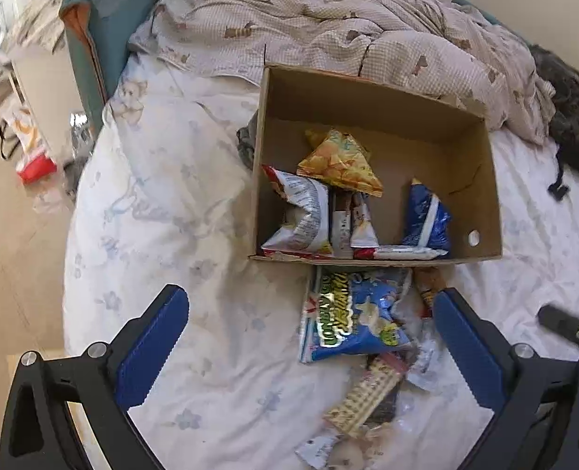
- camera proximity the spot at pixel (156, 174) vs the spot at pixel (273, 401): spot at pixel (273, 401)
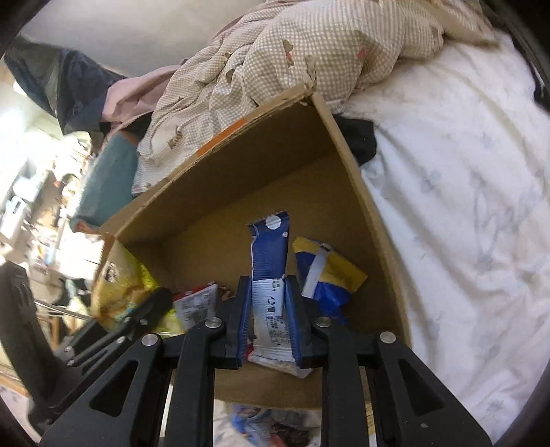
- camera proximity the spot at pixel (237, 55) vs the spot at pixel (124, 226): spot at pixel (124, 226)
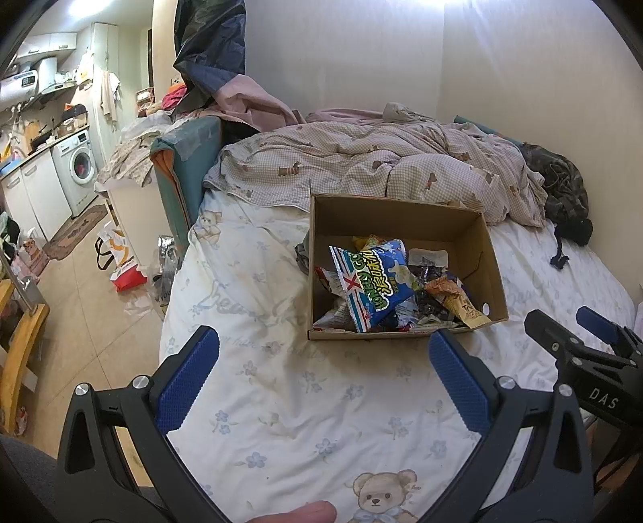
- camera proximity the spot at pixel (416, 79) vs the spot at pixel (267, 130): spot at pixel (267, 130)
